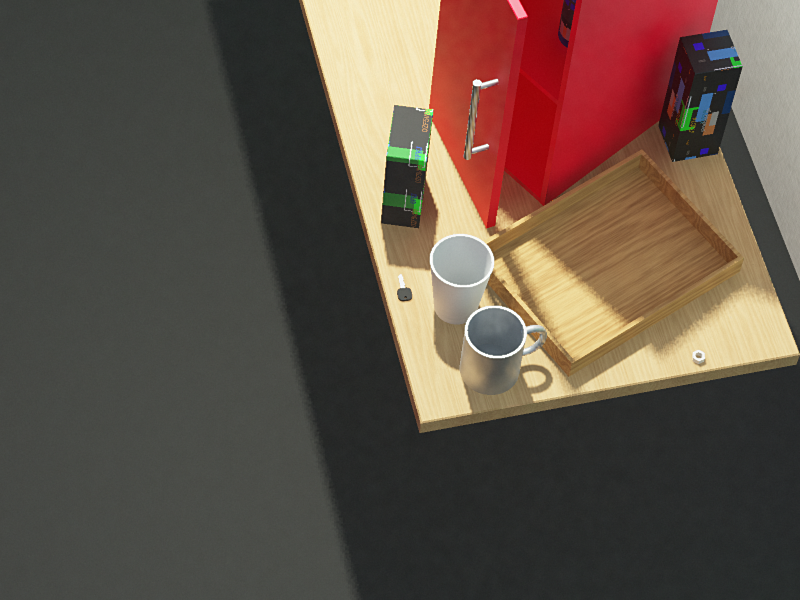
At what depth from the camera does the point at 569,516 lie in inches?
155.05

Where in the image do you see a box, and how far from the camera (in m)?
(406,166), 3.227 m

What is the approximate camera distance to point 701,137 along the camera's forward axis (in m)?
3.401

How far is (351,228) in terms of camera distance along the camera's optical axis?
4.234m

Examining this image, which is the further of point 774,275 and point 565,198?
point 774,275

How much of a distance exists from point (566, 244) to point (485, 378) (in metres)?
0.282

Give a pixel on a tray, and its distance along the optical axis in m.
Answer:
(608, 261), 3.332 m

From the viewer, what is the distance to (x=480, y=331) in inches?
126.42

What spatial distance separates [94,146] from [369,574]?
99.8cm

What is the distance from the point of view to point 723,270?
3.295 m

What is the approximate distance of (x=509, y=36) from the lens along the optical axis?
9.882 feet

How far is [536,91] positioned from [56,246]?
109.2 centimetres

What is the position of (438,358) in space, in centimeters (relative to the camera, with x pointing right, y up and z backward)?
(5.3, -8.1, -323.1)

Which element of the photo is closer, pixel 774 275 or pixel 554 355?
pixel 554 355

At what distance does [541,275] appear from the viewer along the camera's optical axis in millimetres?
3312

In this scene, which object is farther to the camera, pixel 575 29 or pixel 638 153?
pixel 638 153

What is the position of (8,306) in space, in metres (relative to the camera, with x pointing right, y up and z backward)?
(-0.686, -0.011, -4.103)

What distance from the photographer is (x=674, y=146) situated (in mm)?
3412

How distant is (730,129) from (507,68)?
143.2 centimetres
